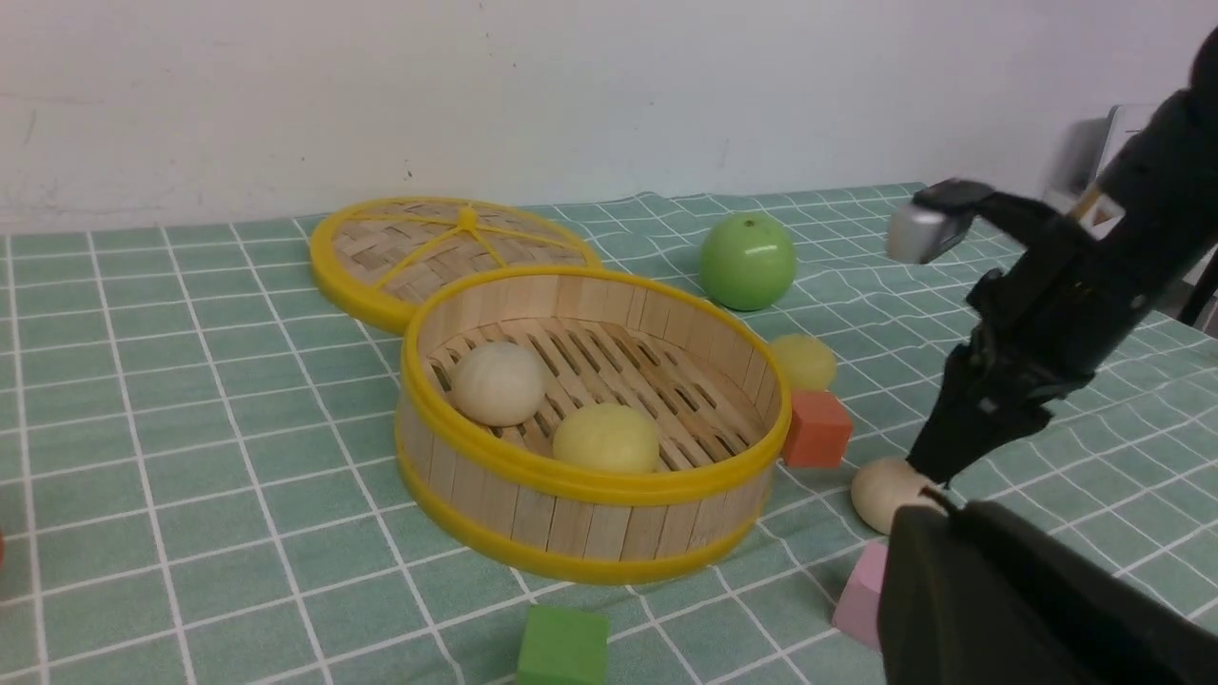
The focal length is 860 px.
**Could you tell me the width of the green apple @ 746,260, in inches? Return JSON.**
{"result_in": 3}

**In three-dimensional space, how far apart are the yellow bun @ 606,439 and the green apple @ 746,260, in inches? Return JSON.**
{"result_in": 11}

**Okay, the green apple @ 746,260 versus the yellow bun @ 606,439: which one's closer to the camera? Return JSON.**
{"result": "yellow bun"}

